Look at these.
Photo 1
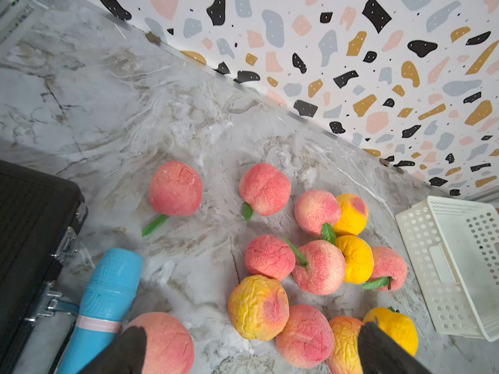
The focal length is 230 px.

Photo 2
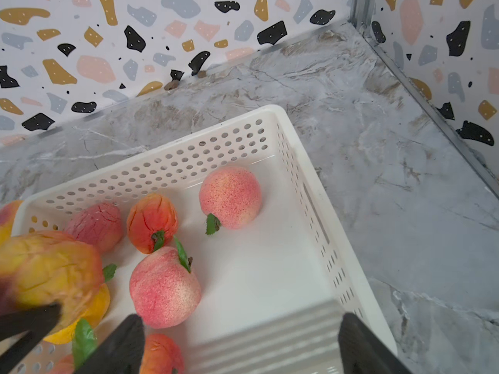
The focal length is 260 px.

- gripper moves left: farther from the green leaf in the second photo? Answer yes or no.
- No.
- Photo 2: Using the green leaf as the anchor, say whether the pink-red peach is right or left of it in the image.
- Right.
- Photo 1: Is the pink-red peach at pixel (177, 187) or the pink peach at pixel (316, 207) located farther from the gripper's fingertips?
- The pink peach.
